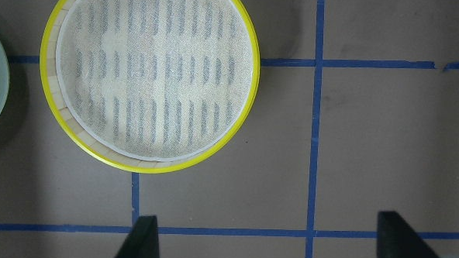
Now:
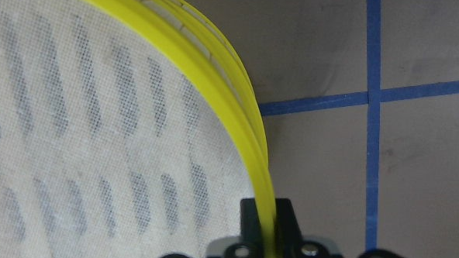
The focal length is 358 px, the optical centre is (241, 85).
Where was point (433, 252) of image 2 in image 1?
[354, 170]
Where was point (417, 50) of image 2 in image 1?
[344, 39]
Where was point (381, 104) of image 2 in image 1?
[323, 67]
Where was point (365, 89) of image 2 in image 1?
[314, 58]
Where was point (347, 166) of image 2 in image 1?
[301, 103]
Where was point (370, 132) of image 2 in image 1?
[316, 84]
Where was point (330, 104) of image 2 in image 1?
[293, 64]
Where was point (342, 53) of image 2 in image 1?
[301, 36]
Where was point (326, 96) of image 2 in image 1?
[291, 59]
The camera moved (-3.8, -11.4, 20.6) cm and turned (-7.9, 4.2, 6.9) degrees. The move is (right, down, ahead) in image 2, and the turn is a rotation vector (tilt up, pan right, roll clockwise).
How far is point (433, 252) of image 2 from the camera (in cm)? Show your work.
In image 1: (354, 170)
Lens distortion: small
With the camera's turn undone = (354, 170) rotated by (7.9, -4.2, -6.9) degrees = (330, 106)
Disparity in y = 106 - 252 = -146 px
Pixels from centre = 106 - 85 = 21 px
Depth = (focal length * move down - pixels from centre * move ahead) / disparity = (358 * (-11.4) - 21 * 20.6) / (-146) = (-4081.2 - 432.6) / (-146) = -4513.8 / (-146) = 30.9 cm
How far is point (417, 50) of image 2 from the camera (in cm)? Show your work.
In image 1: (344, 39)
Lens distortion: small
With the camera's turn undone = (344, 39) rotated by (7.9, -4.2, -6.9) degrees = (309, -22)
Disparity in x = 309 - 417 = -108 px
Pixels from centre = 309 - 241 = 68 px
Depth = (focal length * move right - pixels from centre * move ahead) / disparity = (358 * (-3.8) - 68 * 20.6) / (-108) = (-1360.4 - 1400.8) / (-108) = -2761.2 / (-108) = 25.6 cm
